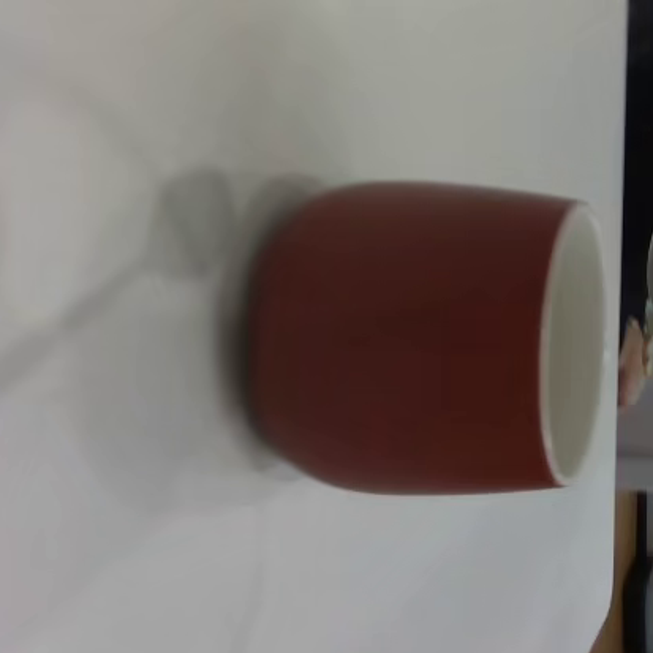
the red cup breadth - 111 mm
